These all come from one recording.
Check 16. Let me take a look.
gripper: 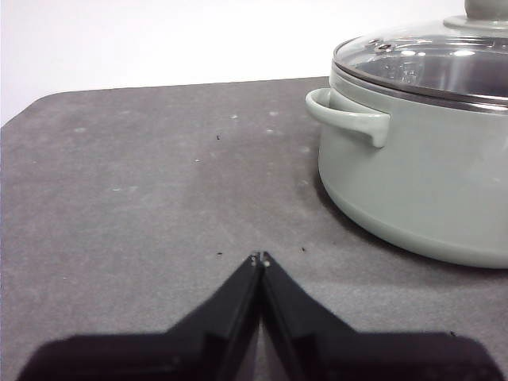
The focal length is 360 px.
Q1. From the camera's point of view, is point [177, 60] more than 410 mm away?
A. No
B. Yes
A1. B

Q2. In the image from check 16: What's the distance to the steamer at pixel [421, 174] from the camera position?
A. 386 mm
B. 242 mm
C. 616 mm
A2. B

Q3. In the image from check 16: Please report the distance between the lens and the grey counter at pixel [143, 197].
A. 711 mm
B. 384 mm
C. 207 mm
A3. B

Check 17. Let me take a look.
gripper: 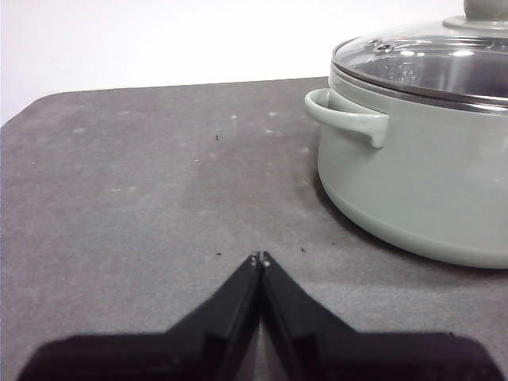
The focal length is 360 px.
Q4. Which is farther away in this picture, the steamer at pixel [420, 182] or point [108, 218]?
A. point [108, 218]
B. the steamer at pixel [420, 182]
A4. A

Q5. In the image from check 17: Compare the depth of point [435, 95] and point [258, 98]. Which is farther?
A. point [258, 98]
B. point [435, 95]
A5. A

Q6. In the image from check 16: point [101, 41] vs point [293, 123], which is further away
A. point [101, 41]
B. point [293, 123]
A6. A

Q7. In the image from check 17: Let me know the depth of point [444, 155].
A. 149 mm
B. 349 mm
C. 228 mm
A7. C

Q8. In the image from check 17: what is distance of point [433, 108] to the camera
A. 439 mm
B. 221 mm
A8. B

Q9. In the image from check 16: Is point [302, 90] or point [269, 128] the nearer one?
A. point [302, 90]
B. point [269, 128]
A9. B

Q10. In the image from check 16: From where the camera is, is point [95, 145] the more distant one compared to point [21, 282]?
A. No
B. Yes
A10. B

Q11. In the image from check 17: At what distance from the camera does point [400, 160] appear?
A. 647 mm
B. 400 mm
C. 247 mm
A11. C

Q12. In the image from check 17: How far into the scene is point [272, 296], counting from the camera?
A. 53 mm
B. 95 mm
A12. B

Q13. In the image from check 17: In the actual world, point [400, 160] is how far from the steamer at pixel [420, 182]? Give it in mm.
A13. 20 mm

